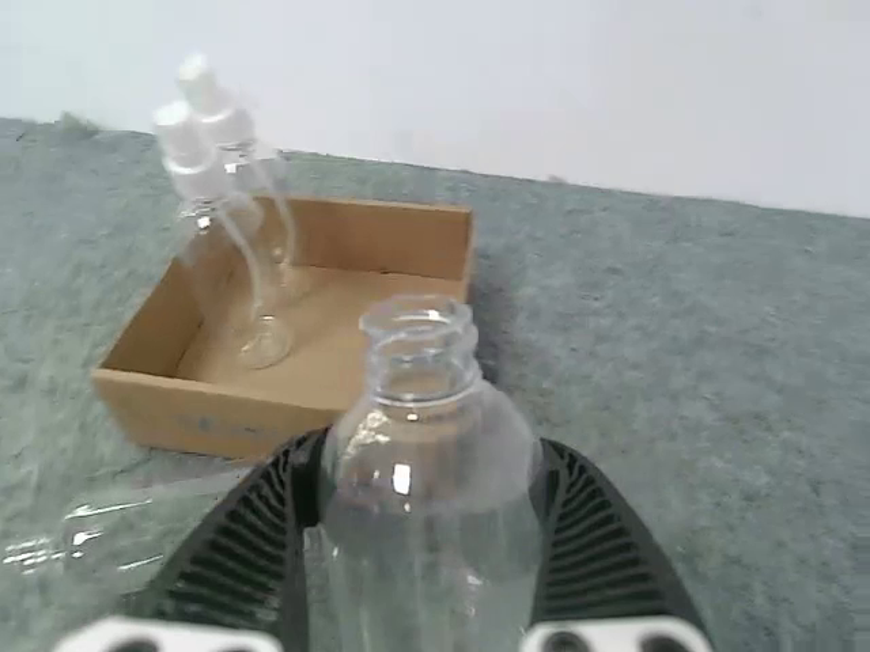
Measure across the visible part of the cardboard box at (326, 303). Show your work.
True size ≈ 23.8 cm
Edge pixels: (113, 413), (471, 230)
Apparent size = √((471 - 113)² + (413 - 230)²) = 402 px
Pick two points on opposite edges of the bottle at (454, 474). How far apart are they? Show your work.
True size ≈ 4.2 cm
Edge pixels: (321, 474), (540, 474)
Apparent size = 540 - 321 = 219 px
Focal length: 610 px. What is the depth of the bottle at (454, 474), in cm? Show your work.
Depth = focal length × true size / apparent size = 610 × 4.2 / 219 = 11.7 cm
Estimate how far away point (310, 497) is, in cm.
11.8
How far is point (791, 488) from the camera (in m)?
0.335
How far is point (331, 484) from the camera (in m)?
0.116
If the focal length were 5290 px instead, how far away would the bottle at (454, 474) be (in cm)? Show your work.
Depth = focal length × true size / apparent size = 5290 × 4.2 / 219 = 101.5 cm
